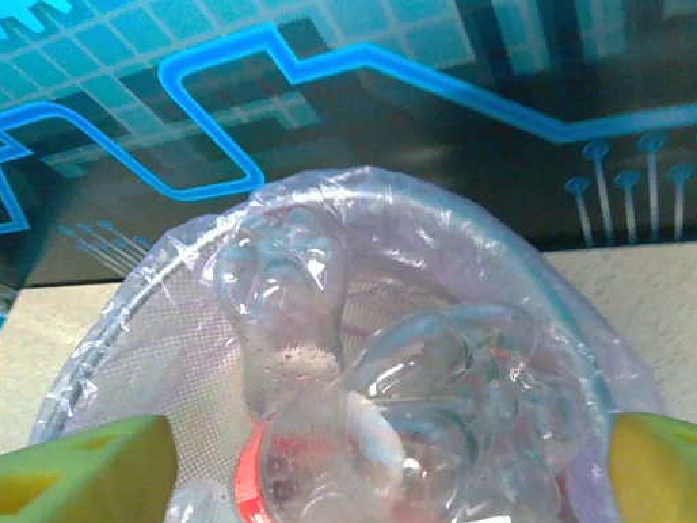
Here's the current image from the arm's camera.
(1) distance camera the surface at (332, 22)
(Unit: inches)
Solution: 12.8 in.
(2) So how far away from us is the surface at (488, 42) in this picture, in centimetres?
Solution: 31.3 cm.
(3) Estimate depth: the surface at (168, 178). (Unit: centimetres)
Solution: 51.9 cm.
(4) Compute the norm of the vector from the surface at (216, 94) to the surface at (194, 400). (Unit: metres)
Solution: 0.224 m.
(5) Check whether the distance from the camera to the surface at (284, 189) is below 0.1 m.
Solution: Nope.
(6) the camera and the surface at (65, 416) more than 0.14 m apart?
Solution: Yep.
